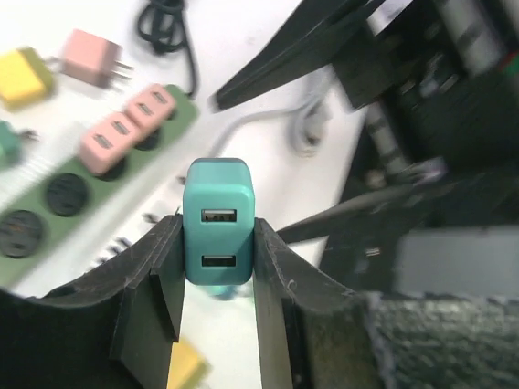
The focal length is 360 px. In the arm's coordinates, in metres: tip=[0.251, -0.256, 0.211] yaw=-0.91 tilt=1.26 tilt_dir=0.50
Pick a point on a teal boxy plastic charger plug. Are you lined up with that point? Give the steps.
Teal boxy plastic charger plug: at (219, 195)
Where the gripper would land if lowered straight down: (219, 222)
Offset right in the picture ≈ -0.012 m
Offset up in the picture ≈ 0.003 m
Picture right, in the arm's axes = (cos(yaw), sin(yaw)) = (cos(-0.91), sin(-0.91)) = (0.614, -0.790)
Picture up, in the arm's axes = (-sin(yaw), cos(yaw)) = (0.790, 0.614)
Move = offset right × picture right + offset up × picture up = -0.012 × (0.614, -0.790) + 0.003 × (0.790, 0.614) = (-0.005, 0.011) m
New position = tip + move = (0.251, -0.256) + (-0.005, 0.011) = (0.246, -0.245) m
Distance to move = √((-0.005)² + 0.011²) = 0.012 m
Lined up (within 0.02 m)? 0.012 < 0.02, so yes
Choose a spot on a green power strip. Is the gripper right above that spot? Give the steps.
Green power strip: at (20, 236)
Where the gripper would land if lowered straight down: (219, 222)
Offset right in the picture ≈ -0.086 m
Offset up in the picture ≈ 0.013 m (as if seen from straight overhead; perspective puts the point's pixel below the landing spot)
Picture right, in the arm's axes = (cos(yaw), sin(yaw)) = (cos(-0.91), sin(-0.91)) = (0.614, -0.790)
Picture up, in the arm's axes = (-sin(yaw), cos(yaw)) = (0.790, 0.614)
Move = offset right × picture right + offset up × picture up = -0.086 × (0.614, -0.790) + 0.013 × (0.790, 0.614) = (-0.043, 0.076) m
New position = tip + move = (0.251, -0.256) + (-0.043, 0.076) = (0.208, -0.180) m
Distance to move = √((-0.043)² + 0.076²) = 0.087 m
Lined up (within 0.02 m)? 0.087 ≥ 0.02, so no
